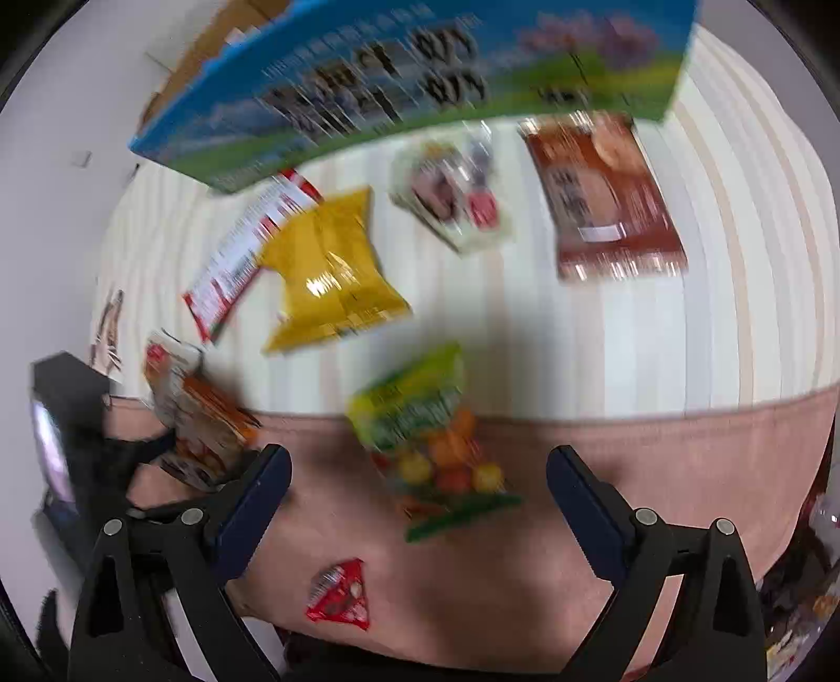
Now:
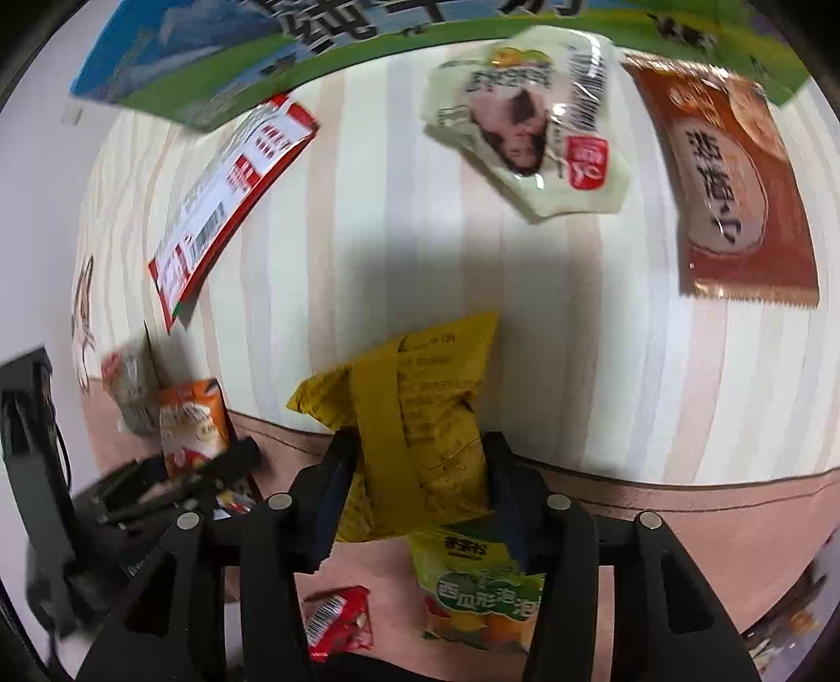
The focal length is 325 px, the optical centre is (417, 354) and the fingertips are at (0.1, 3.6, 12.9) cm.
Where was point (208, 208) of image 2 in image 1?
[240, 253]
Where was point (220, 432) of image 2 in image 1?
[236, 434]
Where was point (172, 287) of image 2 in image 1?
[211, 312]
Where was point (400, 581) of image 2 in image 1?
[396, 552]
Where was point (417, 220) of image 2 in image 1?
[389, 262]
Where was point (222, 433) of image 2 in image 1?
[239, 435]
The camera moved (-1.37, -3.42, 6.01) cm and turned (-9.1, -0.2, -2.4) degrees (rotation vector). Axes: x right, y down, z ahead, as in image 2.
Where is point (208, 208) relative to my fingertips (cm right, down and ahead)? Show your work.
Match in image 1: (240, 253)
Lens distortion: too large to triangulate
Depth ≈ 15.1 cm
Right of the camera ≈ -12.6 cm
Down from the camera ≈ -8.9 cm
From the fingertips = (right, down, depth) − fingertips = (-12.6, -8.9, 15.1) − (0.1, 3.6, 12.9) = (-12.7, -12.5, 2.2) cm
Is that point where the fingertips would close? no
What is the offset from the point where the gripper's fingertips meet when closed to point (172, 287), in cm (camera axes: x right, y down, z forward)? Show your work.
Match in image 1: (211, 312)
Lens distortion: too large to triangulate
Depth ≈ 17.0 cm
Right of the camera ≈ -16.6 cm
Down from the camera ≈ -4.6 cm
From the fingertips = (right, down, depth) − fingertips = (-16.6, -4.6, 17.0) − (0.1, 3.6, 12.9) = (-16.7, -8.2, 4.1) cm
Is that point where the fingertips would close? no
